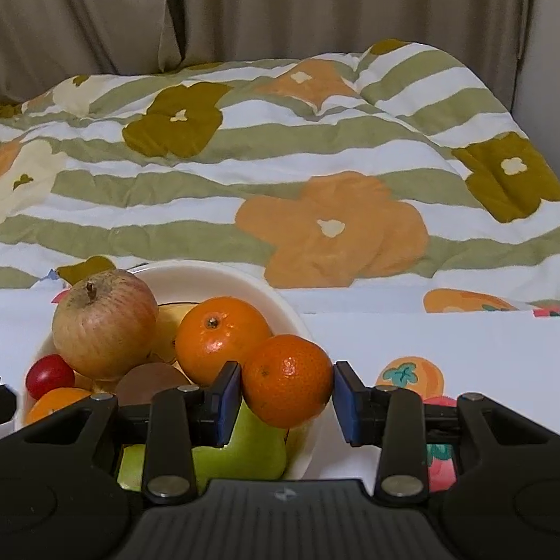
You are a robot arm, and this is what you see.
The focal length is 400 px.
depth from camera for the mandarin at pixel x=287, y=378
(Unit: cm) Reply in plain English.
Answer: Measured from the camera, the mandarin at pixel x=287, y=378 is 12.6cm away.
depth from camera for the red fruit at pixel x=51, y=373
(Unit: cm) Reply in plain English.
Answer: Measured from the camera, the red fruit at pixel x=51, y=373 is 22.0cm away.
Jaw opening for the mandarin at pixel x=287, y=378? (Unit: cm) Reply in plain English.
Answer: Measured across, the mandarin at pixel x=287, y=378 comes to 3.2cm.
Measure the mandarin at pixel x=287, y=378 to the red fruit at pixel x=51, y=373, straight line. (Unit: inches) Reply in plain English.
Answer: The mandarin at pixel x=287, y=378 and the red fruit at pixel x=51, y=373 are 7.1in apart.
